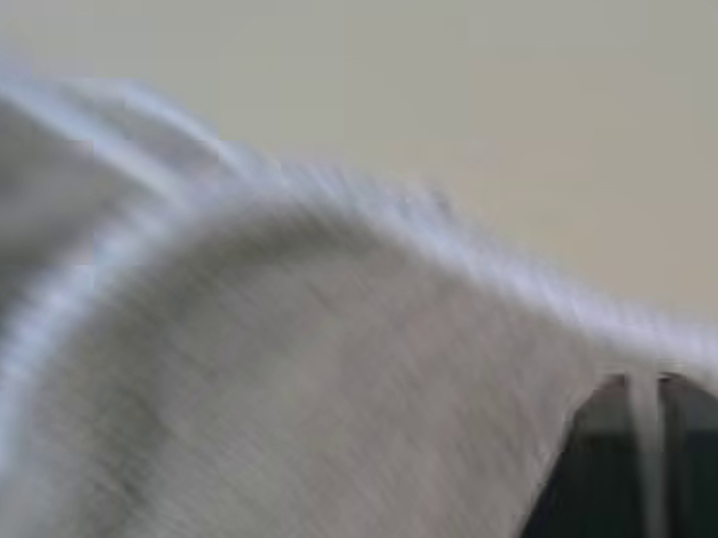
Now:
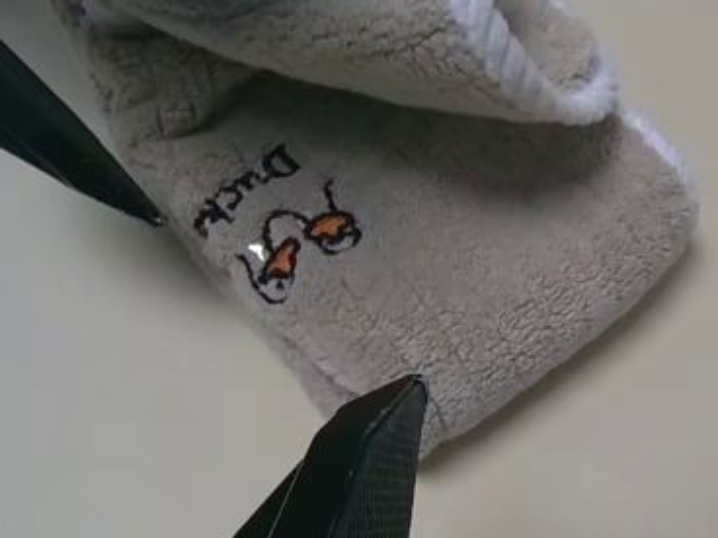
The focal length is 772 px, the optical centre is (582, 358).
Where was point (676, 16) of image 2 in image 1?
[636, 111]
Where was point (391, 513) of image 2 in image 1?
on the gripper
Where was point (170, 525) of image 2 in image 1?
out of view
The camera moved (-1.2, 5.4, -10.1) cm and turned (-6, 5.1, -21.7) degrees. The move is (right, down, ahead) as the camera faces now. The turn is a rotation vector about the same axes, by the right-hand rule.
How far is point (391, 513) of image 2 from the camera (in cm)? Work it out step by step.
Match in image 1: it moves with the camera, so can't triangulate
Estimated depth: about 11.2 cm
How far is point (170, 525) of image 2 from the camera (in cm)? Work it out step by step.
Match in image 1: out of view, so can't triangulate
Estimated depth: about 22.5 cm
